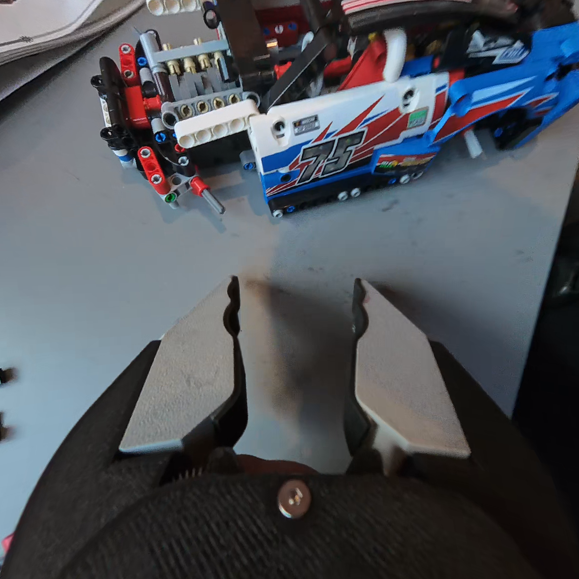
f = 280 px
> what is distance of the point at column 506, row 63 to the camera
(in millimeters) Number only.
137
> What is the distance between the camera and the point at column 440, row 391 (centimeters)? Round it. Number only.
7
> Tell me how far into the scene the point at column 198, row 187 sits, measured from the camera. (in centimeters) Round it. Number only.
15
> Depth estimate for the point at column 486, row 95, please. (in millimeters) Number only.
136
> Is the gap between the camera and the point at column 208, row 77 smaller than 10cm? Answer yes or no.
No.
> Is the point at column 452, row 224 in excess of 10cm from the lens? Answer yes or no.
Yes.
